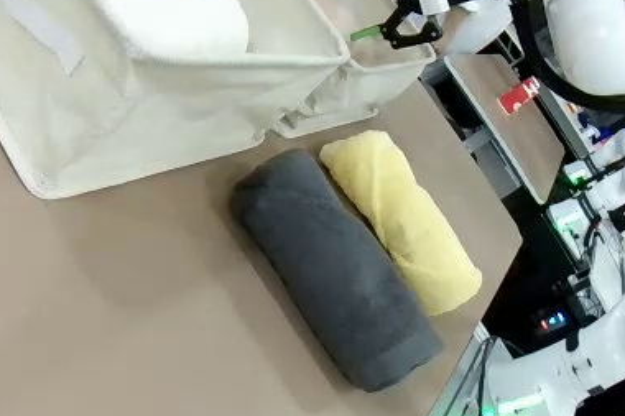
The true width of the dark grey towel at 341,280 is 8.4 cm.
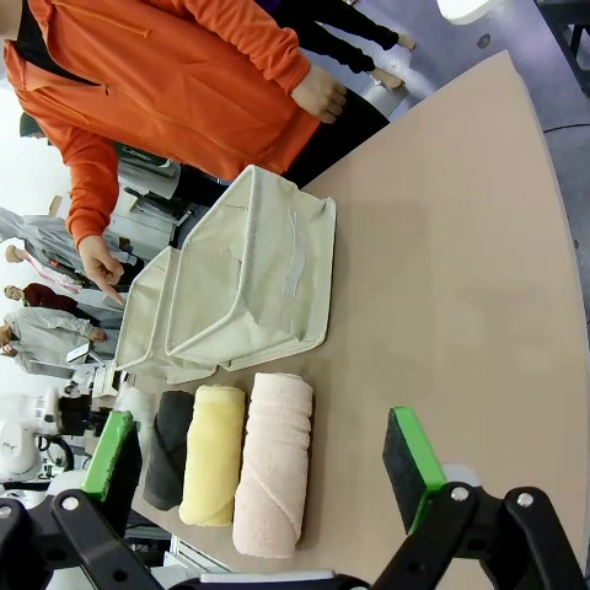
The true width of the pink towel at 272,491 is 7.5 cm.
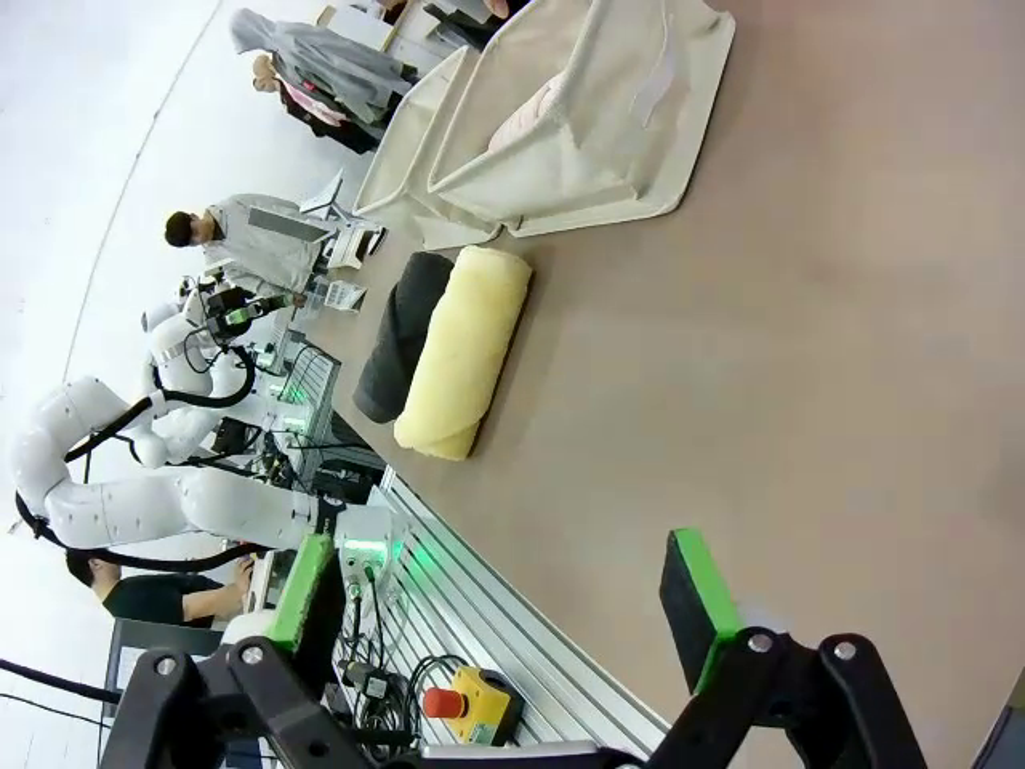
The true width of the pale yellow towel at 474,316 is 7.7 cm.
